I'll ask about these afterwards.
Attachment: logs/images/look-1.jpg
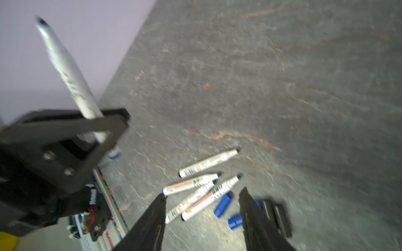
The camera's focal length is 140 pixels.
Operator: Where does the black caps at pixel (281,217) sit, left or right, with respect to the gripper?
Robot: right
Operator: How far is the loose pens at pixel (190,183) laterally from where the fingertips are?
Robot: left 2.0 cm
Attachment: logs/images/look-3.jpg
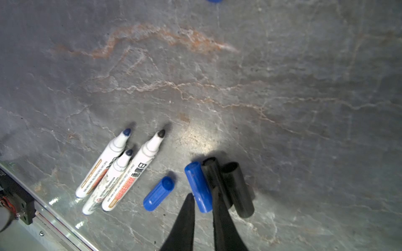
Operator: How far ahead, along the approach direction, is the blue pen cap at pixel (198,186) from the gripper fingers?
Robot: 1.1 cm
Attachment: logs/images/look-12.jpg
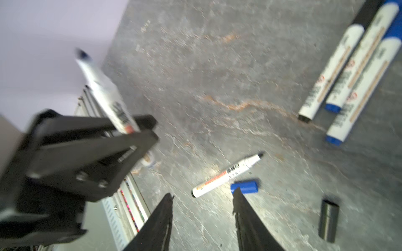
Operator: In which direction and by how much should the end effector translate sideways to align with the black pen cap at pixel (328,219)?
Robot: right 12.5 cm
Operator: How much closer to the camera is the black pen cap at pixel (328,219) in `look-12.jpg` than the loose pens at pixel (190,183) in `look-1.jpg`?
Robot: 11.4 cm
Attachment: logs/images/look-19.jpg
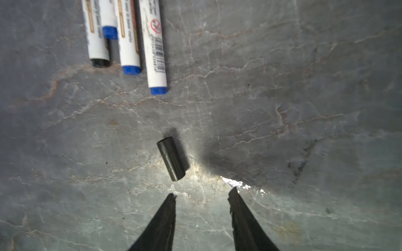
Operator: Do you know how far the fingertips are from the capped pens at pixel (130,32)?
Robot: 12.8 cm
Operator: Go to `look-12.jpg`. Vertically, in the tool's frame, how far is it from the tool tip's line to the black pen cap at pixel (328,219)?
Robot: down 5.8 cm
